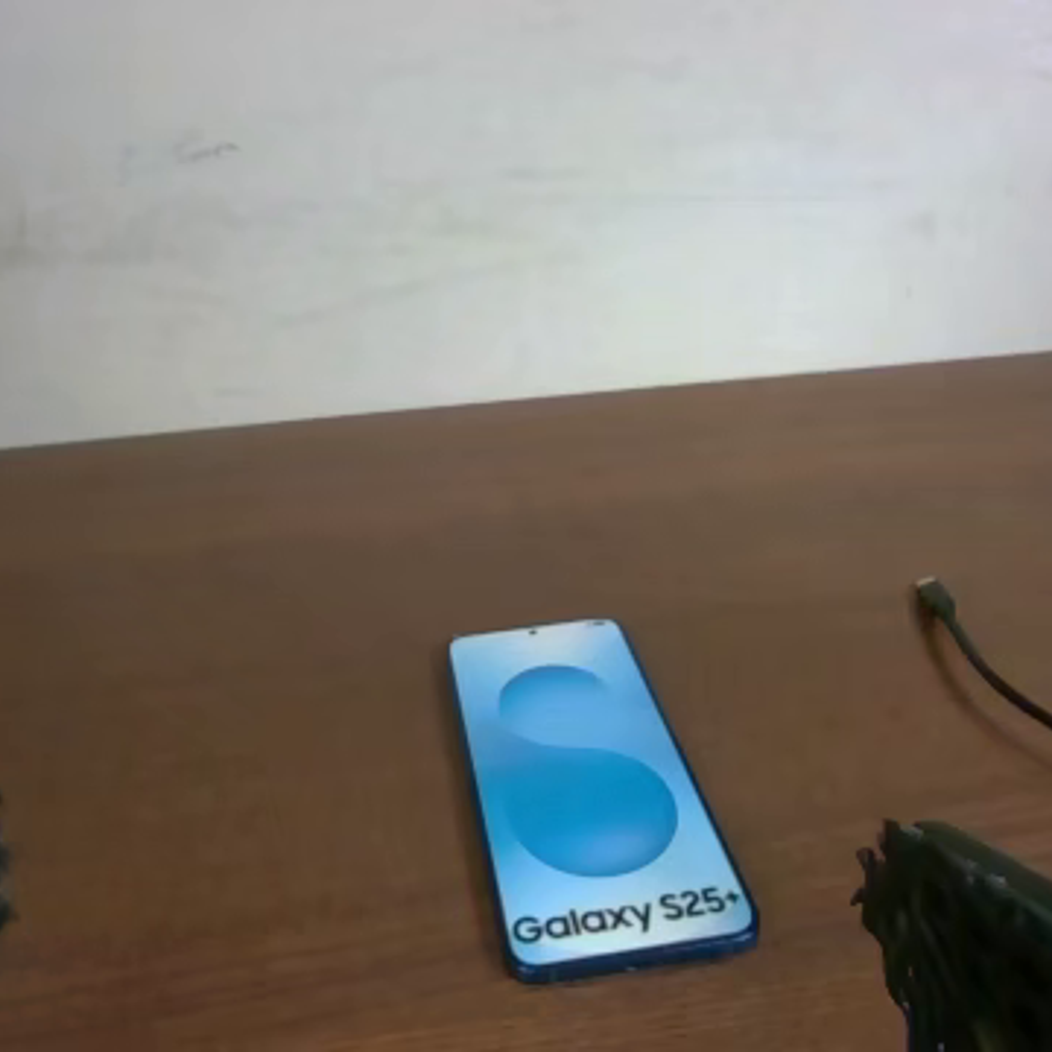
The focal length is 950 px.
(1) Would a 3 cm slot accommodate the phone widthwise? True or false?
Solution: False
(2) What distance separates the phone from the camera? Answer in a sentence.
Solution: From the lens, the phone is about 29.5 cm away.
